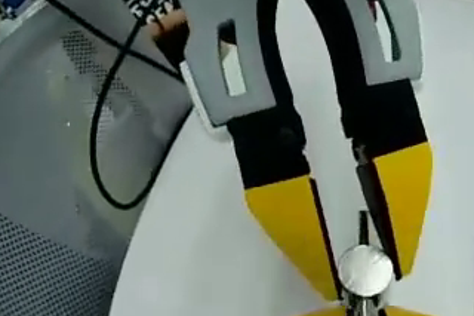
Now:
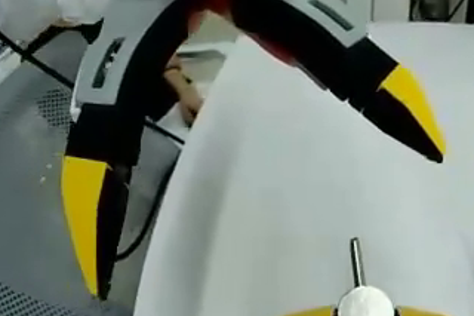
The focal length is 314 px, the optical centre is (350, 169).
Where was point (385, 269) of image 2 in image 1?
hidden
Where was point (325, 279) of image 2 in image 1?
hidden
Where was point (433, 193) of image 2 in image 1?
[447, 168]
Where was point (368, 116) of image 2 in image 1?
moved
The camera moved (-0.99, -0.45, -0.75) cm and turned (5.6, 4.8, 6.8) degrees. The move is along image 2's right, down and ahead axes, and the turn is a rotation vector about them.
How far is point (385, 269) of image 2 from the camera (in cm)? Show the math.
Match in image 1: hidden, so can't triangulate
Estimated depth ~ 19.0 cm
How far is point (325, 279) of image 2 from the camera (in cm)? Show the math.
Match in image 1: hidden, so can't triangulate
Estimated depth ~ 18.7 cm
